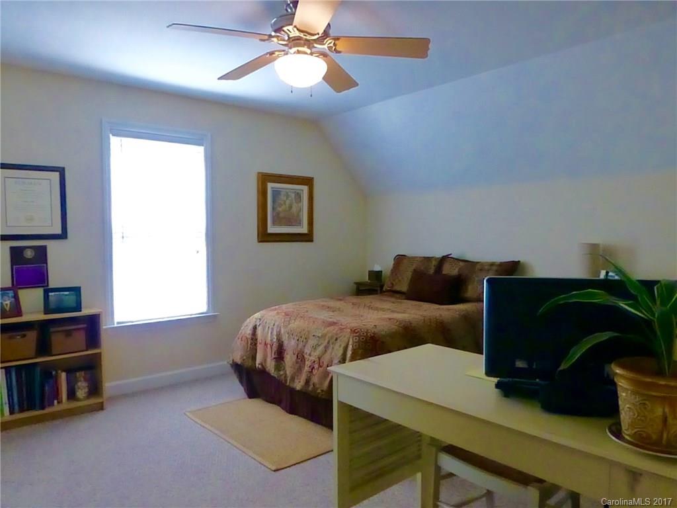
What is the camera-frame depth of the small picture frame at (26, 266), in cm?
333.8
